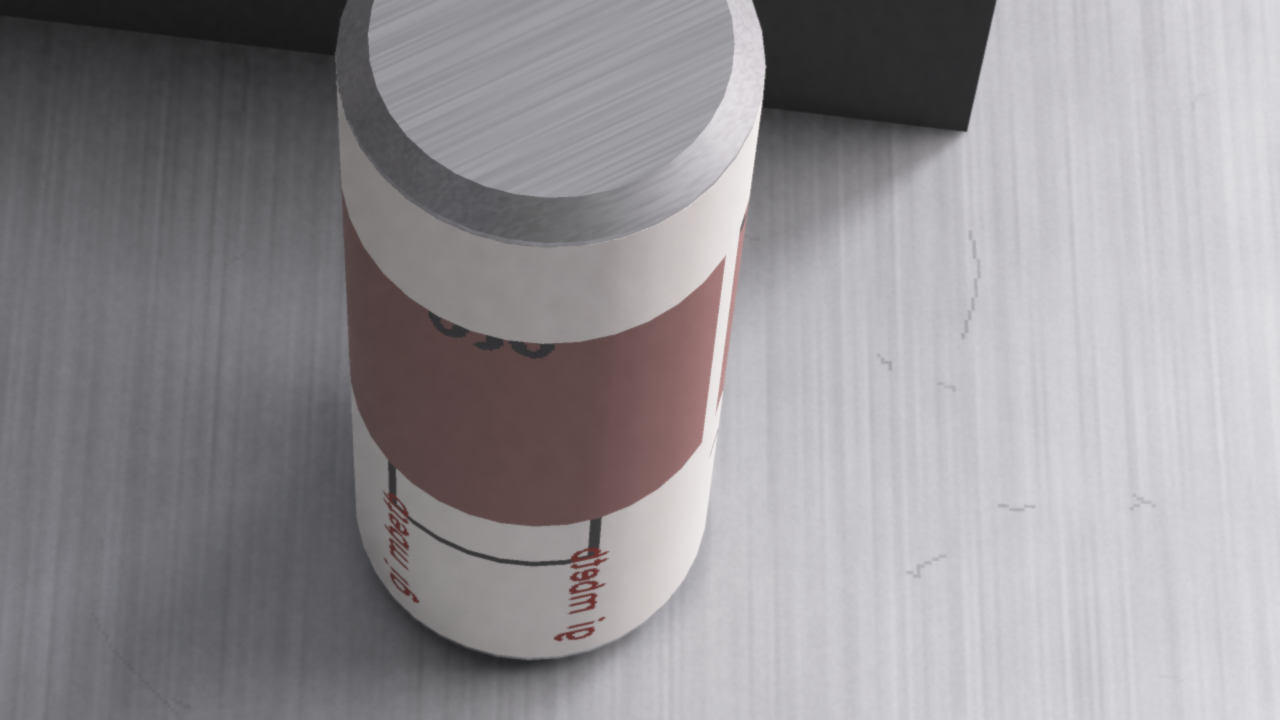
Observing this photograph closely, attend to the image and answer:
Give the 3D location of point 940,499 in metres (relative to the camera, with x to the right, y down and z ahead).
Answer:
(0.046, 0.021, 0.612)

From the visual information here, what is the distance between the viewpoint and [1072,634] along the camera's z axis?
0.602m

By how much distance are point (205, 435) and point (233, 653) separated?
3.7 cm

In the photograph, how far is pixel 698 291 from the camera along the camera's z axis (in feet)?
1.670

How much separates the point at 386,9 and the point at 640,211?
0.041 m

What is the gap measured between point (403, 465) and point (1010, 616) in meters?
0.106

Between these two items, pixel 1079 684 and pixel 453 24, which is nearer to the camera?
pixel 453 24

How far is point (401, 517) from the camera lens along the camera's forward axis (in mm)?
567

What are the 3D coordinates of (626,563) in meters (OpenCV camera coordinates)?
(-0.002, 0.029, 0.570)

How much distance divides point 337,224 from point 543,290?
5.67 inches

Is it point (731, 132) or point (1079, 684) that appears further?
point (1079, 684)

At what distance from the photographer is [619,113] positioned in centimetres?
48.5

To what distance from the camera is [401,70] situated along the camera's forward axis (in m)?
0.486

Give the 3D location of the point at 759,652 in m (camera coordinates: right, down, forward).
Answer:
(0.018, 0.044, 0.598)

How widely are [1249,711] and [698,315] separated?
13.1cm

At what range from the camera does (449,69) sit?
487 mm

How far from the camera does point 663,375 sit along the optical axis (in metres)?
0.523

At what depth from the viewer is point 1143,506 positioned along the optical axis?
0.613m

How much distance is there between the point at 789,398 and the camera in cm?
61.9

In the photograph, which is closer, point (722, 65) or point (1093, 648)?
point (722, 65)

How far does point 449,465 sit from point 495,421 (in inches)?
0.75
